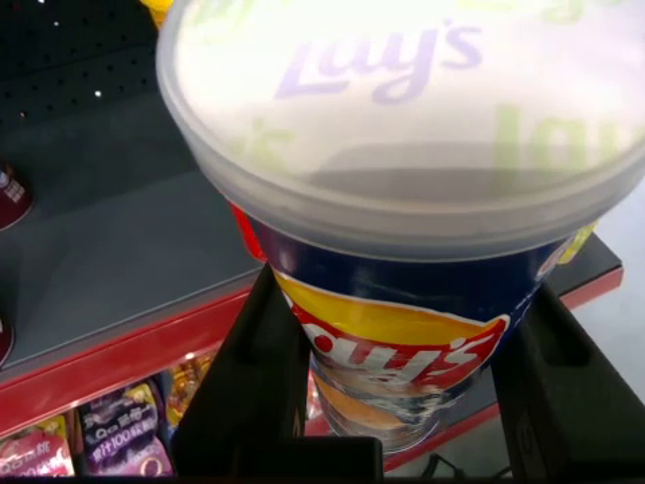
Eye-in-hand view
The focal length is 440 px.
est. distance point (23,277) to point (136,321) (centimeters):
11.6
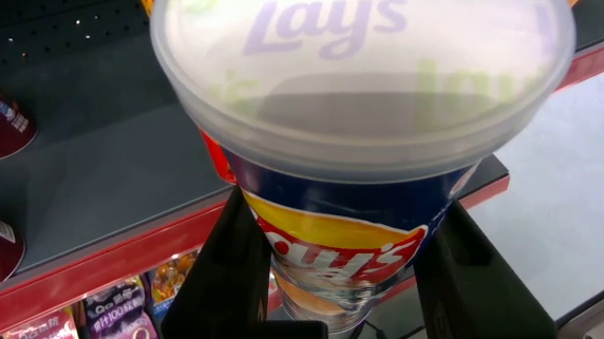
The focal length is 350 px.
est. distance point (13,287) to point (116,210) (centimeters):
9.5
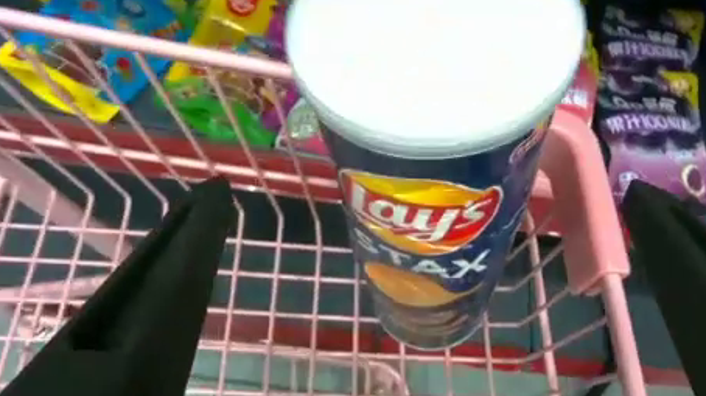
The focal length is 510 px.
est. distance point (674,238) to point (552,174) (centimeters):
13.2
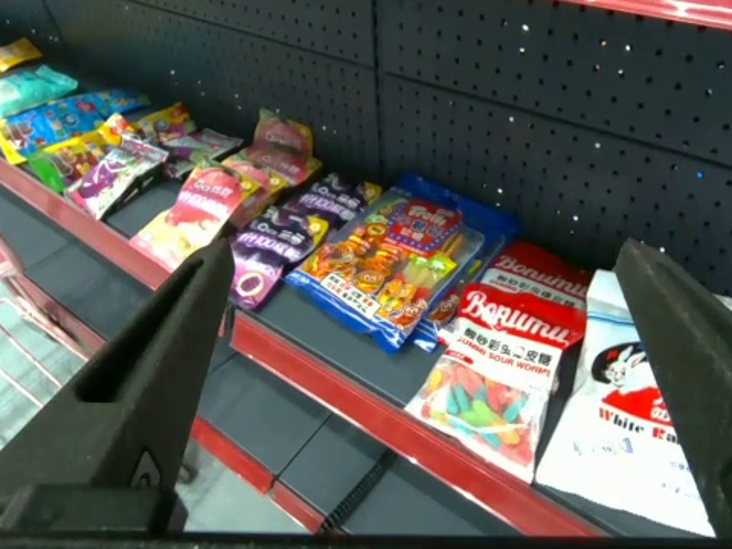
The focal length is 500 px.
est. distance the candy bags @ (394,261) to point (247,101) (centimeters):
42.8
